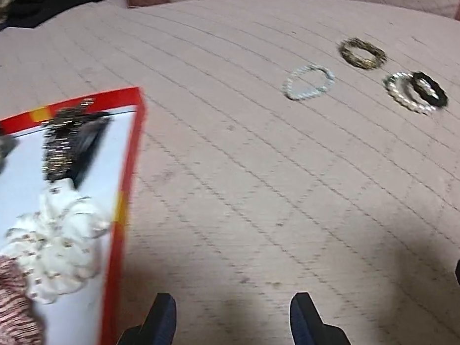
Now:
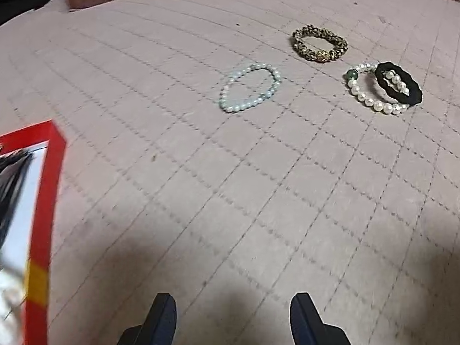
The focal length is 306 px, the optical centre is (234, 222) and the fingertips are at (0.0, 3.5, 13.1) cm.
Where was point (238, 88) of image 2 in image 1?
[299, 82]
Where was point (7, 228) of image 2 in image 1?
[86, 173]
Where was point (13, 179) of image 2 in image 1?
[97, 132]
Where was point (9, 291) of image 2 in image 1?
[95, 217]
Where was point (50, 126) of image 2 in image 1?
[136, 92]
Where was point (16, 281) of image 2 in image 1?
[100, 212]
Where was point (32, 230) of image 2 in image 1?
[122, 170]
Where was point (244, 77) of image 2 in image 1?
[304, 74]
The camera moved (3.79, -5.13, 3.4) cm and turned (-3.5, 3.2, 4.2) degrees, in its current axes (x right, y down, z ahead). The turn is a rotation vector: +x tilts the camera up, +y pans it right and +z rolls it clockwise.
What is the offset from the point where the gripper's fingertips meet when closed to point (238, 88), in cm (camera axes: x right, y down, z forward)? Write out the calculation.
Match in image 1: (299, 82)
Lens distortion: too large to triangulate
Depth ≈ 25.7 cm
Right of the camera ≈ 0.3 cm
Down from the camera ≈ -12.0 cm
From the fingertips = (right, down, depth) − fingertips = (0.3, -12.0, 25.7) − (0.0, 3.5, 13.1) = (0.3, -15.5, 12.6) cm
Between the fingers? no
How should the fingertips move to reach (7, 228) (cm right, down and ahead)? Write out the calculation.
Match in image 1: (86, 173)
Lens distortion: too large to triangulate
Depth ≈ 19.9 cm
Right of the camera ≈ -18.5 cm
Down from the camera ≈ 0.5 cm
From the fingertips = (right, down, depth) − fingertips = (-18.5, 0.5, 19.9) − (0.0, 3.5, 13.1) = (-18.5, -3.0, 6.8) cm
Between the fingers? no
